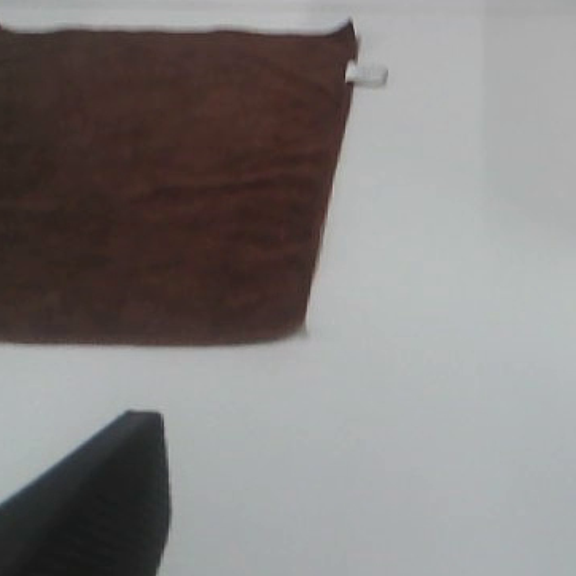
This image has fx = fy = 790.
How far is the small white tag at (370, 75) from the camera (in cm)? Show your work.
Actual span ≈ 3.4 cm
Edges: (345, 71), (386, 78)
Span in the image = √((386 − 345)² + (78 − 71)²) = 42 px
Distance = focal length × actual span ÷ span in the image = 790 × 3.4 ÷ 42 = 64.0 cm
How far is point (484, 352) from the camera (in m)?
0.451
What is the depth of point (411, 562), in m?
0.370
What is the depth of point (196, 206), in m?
0.541
